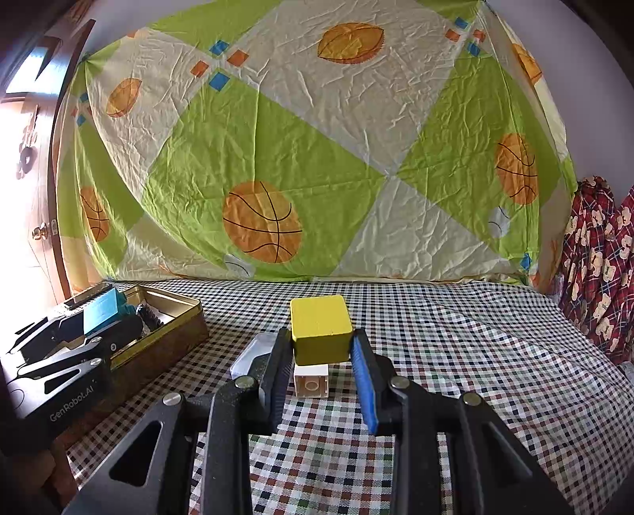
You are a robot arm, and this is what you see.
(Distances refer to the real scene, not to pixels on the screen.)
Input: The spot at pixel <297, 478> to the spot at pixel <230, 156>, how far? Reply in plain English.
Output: Straight-line distance, the spot at pixel <297, 478> to the spot at pixel <230, 156>: 47.8cm.
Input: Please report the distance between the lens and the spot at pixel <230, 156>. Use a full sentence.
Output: From the lens, the spot at pixel <230, 156> is about 39.7cm away.
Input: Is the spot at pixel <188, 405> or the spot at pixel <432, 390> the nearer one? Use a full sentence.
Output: Of the two, the spot at pixel <188, 405> and the spot at pixel <432, 390>, the one nearest the camera is the spot at pixel <188, 405>.
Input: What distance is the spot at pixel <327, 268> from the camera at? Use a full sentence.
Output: The spot at pixel <327, 268> lies at roughly 46.7cm from the camera.
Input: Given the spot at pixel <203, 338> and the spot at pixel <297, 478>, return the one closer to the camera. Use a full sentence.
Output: The nearer to the camera, of the spot at pixel <203, 338> and the spot at pixel <297, 478>, is the spot at pixel <297, 478>.
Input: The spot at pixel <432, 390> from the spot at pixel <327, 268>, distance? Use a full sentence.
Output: Taking depth into account, the spot at pixel <432, 390> and the spot at pixel <327, 268> are 30.6cm apart.
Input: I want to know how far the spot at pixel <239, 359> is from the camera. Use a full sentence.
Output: The image puts the spot at pixel <239, 359> at a depth of 23.4cm.
